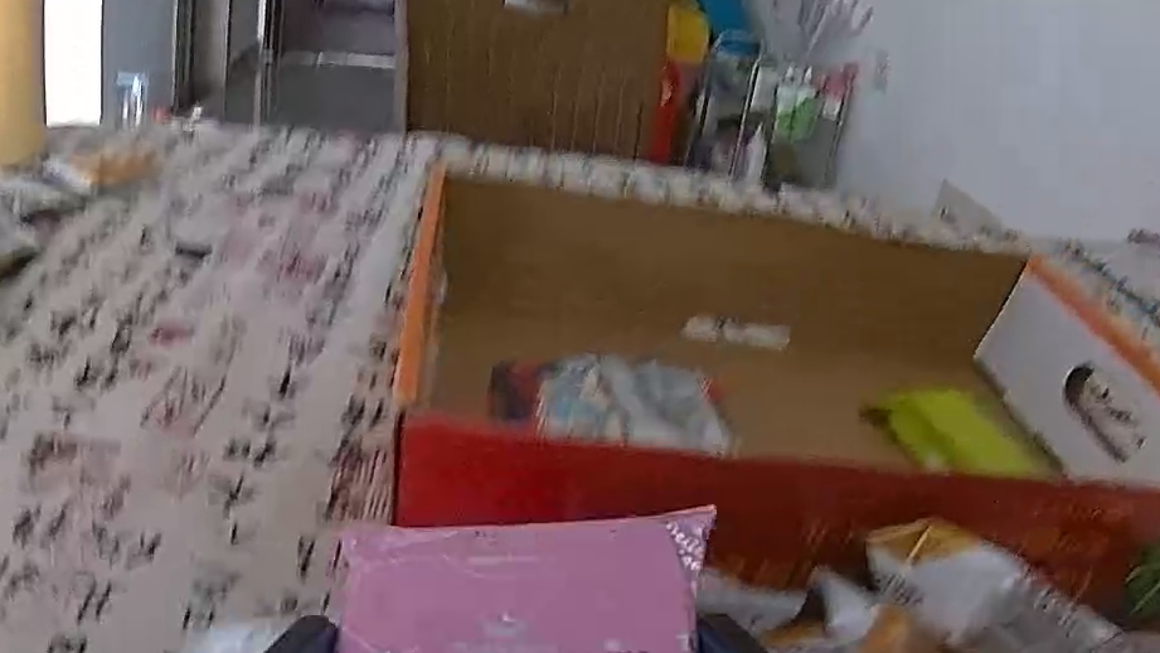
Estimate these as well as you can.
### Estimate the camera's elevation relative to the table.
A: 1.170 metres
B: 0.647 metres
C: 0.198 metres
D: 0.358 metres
C

